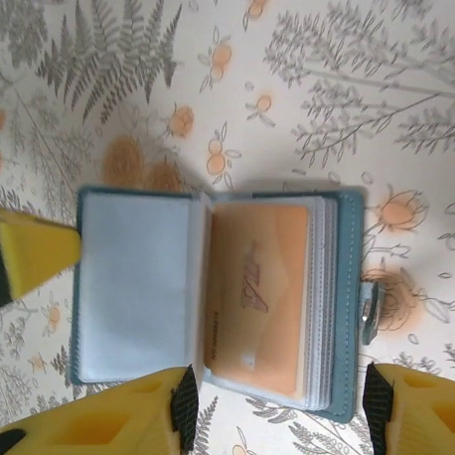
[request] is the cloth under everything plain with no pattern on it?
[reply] no, it's printed with flowers, ferns and leafy sprigs.
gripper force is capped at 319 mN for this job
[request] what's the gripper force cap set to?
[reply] 319 mN
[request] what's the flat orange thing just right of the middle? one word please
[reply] card
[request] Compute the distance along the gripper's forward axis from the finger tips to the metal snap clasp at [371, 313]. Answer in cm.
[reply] 7.0 cm.
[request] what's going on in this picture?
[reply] an open teal card holder with an orange card inside lies on a floral-patterned surface, with yellow and black gripper parts around the edges.
